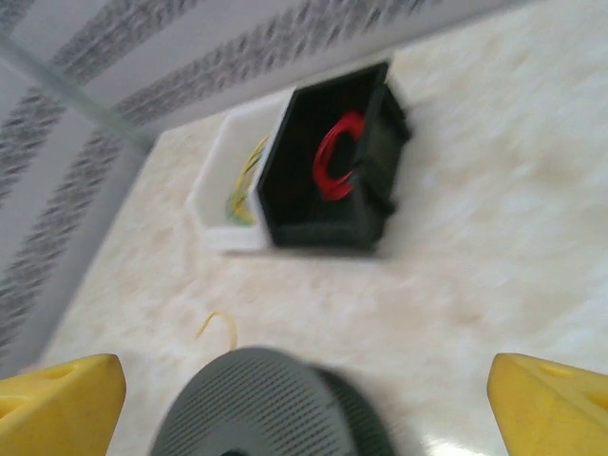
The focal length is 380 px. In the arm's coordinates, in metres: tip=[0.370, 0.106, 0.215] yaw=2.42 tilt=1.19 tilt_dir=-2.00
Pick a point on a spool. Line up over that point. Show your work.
Spool: at (276, 400)
Going straight down, the gripper lands at: (501, 450)
Offset right in the picture ≈ -0.121 m
Offset up in the picture ≈ 0.033 m
Picture right, in the arm's axes = (cos(yaw), sin(yaw)) = (cos(2.42), sin(2.42)) = (-0.751, 0.661)
Picture up, in the arm's axes = (-sin(yaw), cos(yaw)) = (-0.661, -0.751)
Move = offset right × picture right + offset up × picture up = -0.121 × (-0.751, 0.661) + 0.033 × (-0.661, -0.751) = (0.069, -0.105) m
New position = tip + move = (0.370, 0.106) + (0.069, -0.105) = (0.439, 0.001) m
Distance to move = √(0.069² + (-0.105)²) = 0.126 m
Lined up to begin with (within 0.02 m)? 0.126 ≥ 0.02, so no
